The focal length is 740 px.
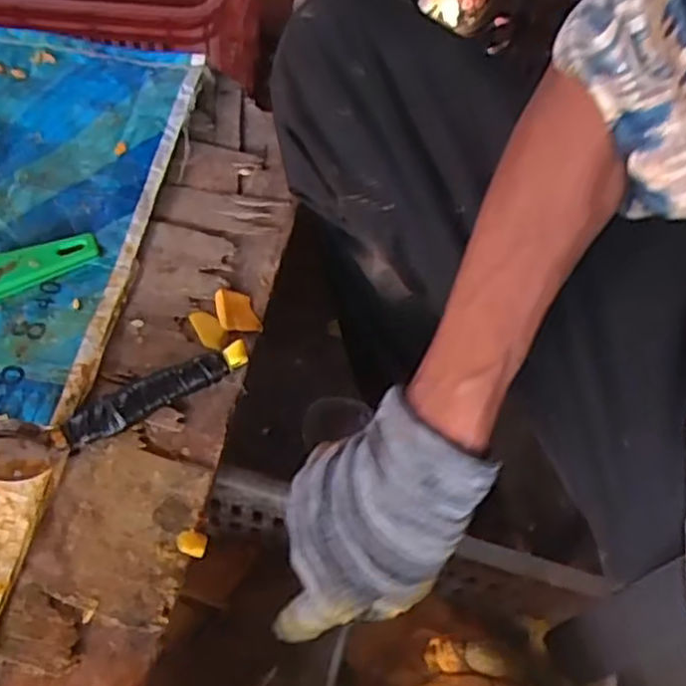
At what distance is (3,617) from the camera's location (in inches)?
14.20

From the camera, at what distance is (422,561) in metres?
0.363

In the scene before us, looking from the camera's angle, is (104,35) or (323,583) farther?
(104,35)

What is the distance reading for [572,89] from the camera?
36.4cm

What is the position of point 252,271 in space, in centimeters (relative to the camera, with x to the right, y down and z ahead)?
(-6.2, -4.8, 49.1)

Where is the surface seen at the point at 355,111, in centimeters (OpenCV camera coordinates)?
(0.7, -14.8, 47.4)

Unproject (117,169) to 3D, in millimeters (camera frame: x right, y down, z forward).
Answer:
(-161, -124, 514)

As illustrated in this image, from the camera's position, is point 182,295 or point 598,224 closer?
point 598,224

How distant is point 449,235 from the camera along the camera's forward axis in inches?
18.30

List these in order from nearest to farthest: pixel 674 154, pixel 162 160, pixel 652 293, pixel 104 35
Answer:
pixel 674 154 < pixel 652 293 < pixel 162 160 < pixel 104 35

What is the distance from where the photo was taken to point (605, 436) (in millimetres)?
393

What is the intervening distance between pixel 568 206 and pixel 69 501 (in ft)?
0.987

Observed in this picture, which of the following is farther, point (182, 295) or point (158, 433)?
point (182, 295)

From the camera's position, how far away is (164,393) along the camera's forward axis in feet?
1.368

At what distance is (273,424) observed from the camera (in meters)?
0.838

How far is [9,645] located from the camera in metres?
0.354

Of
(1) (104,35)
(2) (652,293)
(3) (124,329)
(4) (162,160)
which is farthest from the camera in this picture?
(1) (104,35)

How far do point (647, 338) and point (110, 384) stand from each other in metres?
0.302

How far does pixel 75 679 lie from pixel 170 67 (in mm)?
440

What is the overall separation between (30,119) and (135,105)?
8.0 cm

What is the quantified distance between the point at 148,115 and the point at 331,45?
0.155 m

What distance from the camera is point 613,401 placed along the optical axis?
1.302 feet

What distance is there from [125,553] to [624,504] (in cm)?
25.7
